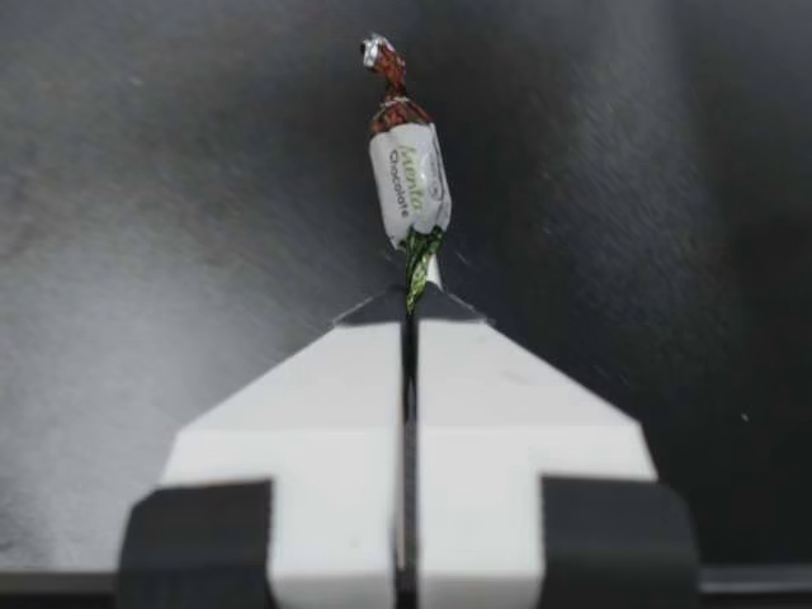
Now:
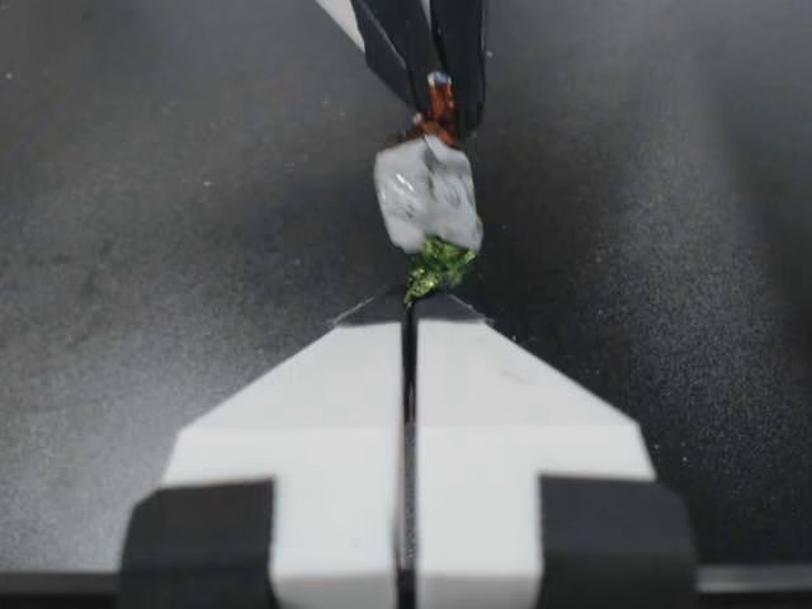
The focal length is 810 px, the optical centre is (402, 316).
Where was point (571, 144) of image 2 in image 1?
[521, 45]
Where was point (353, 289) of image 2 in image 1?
[297, 202]
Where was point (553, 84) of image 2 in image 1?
out of view
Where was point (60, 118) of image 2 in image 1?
out of view
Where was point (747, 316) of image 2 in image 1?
[689, 234]
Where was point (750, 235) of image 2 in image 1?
[697, 149]
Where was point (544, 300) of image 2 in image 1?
[491, 215]
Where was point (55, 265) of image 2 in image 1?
out of view
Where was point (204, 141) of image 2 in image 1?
[131, 32]
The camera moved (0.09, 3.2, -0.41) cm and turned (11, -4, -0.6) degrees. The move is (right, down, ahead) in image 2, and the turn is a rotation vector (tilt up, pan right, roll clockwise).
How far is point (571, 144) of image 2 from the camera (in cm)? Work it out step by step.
In image 1: (521, 45)
Lens distortion: small
Without the rotation = (521, 45) rotated by (-11, 4, 0.6) degrees = (575, 209)
Disparity in y = 209 - 144 = 65 px
Pixels from centre = 209 - 316 = -107 px
Depth = (focal length · move down - pixels from centre · move ahead) / disparity = (810 · 3.2 - (-107) · (-0.41)) / 65 = (2592 - 43.87) / 65 = 2548.13 / 65 = 39.2 cm
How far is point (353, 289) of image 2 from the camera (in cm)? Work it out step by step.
In image 1: (297, 202)
Lens distortion: small
Without the rotation = (297, 202) rotated by (-11, 4, 0.6) degrees = (355, 358)
Disparity in y = 358 - 289 = 69 px
Pixels from centre = 358 - 316 = 42 px
Depth = (focal length · move down - pixels from centre · move ahead) / disparity = (810 · 3.2 - 42 · (-0.41)) / 69 = (2592 - (-17.22)) / 69 = 2609.22 / 69 = 37.8 cm
